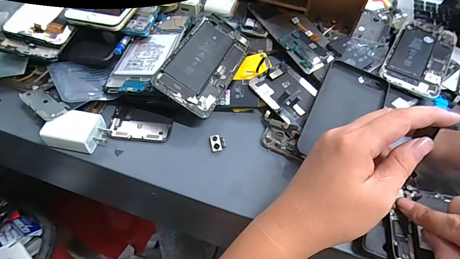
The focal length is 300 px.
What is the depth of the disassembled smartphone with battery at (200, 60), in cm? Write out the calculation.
Endpoints: (229, 25), (177, 103)
Actual span ≈ 11.8 cm
Apparent span = √((229 − 177)² + (103 − 25)²) = 94 px
Distance from the camera = focal length × actual span / apparent span = 300 × 11.8 / 94 = 37.7 cm
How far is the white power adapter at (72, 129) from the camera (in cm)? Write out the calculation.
Endpoints: (41, 129), (106, 140)
Actual span ≈ 7.2 cm
Apparent span = √((106 − 41)² + (140 − 129)²) = 66 px
Distance from the camera = focal length × actual span / apparent span = 300 × 7.2 / 66 = 32.7 cm
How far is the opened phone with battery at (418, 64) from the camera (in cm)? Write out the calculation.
Endpoints: (435, 25), (407, 91)
Actual span ≈ 10.0 cm
Apparent span = √((435 − 407)² + (91 − 25)²) = 72 px
Distance from the camera = focal length × actual span / apparent span = 300 × 10.0 / 72 = 41.7 cm
